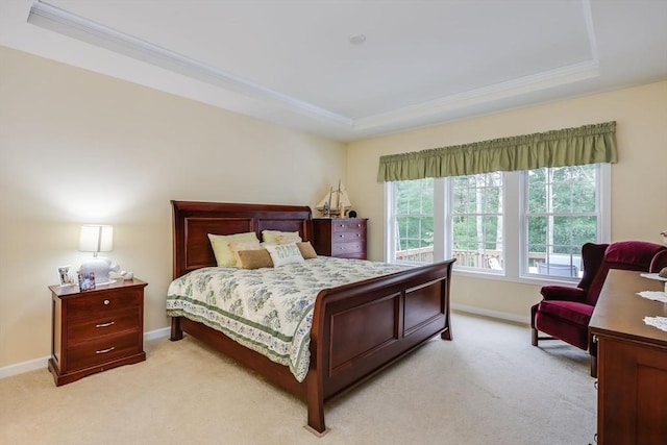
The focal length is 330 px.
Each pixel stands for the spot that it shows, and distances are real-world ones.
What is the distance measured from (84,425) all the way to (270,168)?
3.43 metres

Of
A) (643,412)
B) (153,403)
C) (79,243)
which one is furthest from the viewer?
(79,243)

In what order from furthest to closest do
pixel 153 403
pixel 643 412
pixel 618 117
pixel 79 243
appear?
pixel 618 117 > pixel 79 243 > pixel 153 403 > pixel 643 412

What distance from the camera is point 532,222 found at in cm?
412

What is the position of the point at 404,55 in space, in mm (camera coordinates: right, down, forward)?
(683, -1594, 3117)

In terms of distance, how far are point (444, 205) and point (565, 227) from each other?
150cm

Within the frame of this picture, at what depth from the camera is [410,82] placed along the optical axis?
12.2 feet

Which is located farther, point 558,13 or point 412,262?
point 412,262

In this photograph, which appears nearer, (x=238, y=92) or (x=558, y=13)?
(x=558, y=13)

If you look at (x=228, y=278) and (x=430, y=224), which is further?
(x=430, y=224)

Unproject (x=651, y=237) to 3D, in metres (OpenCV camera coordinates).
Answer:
(3.21, 0.15, 3.29)

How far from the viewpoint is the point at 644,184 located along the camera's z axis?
3.32m

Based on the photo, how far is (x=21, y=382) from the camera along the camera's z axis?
8.37 feet

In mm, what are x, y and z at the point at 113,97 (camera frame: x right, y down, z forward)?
(-2187, -1241, 3234)

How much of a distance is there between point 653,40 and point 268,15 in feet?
9.70

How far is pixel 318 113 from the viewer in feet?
15.0

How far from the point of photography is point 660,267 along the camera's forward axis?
264 cm

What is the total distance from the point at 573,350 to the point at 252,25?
13.7 feet

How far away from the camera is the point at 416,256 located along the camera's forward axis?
207 inches

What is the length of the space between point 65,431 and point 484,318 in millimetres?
4262

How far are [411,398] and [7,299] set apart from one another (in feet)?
10.9

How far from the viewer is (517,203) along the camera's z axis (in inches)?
164

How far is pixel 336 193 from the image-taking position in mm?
5398
